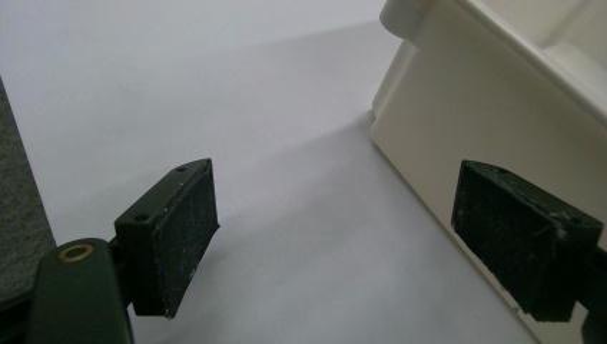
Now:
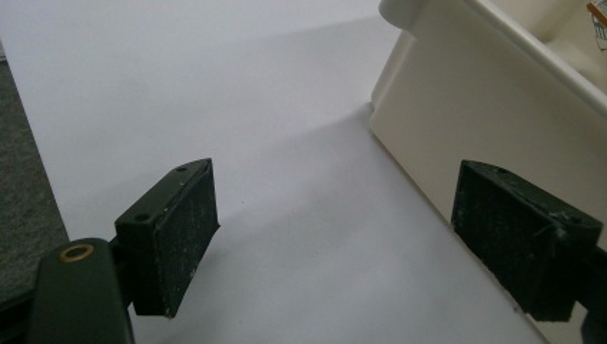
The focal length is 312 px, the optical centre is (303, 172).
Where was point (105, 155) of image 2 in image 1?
[99, 168]
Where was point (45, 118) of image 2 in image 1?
[38, 129]
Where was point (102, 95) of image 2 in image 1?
[97, 105]
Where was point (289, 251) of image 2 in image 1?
[288, 266]
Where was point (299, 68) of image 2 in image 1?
[299, 75]
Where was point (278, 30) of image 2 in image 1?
[277, 36]
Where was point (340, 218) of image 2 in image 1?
[340, 231]
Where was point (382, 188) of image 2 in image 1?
[383, 199]
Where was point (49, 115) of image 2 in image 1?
[42, 126]
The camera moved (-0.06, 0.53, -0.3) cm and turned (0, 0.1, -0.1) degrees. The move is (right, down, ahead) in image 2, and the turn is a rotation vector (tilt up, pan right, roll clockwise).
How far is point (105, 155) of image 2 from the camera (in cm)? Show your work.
Same point in image 1: (99, 168)
Lens distortion: small
With the camera's turn undone = (99, 168) rotated by (0, -0.1, 0.1) degrees = (98, 168)
Shift in y = 168 - 155 = 13 px
Pixels from centre = 168 - 172 = -4 px
Depth = (focal length * move down - pixels from centre * move ahead) / shift = (312 * 0.53 - (-4) * (-0.3)) / 13 = (165.36 - 1.2) / 13 = 164.16 / 13 = 12.6 cm
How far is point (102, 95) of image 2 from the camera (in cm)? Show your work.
Same point in image 1: (97, 105)
Lens distortion: small
With the camera's turn undone = (97, 105) rotated by (0, -0.1, 0.1) degrees = (96, 105)
Shift in y = 105 - 95 = 10 px
Pixels from centre = 105 - 172 = -67 px
Depth = (focal length * move down - pixels from centre * move ahead) / shift = (312 * 0.53 - (-67) * (-0.3)) / 10 = (165.36 - 20.1) / 10 = 145.26 / 10 = 14.5 cm
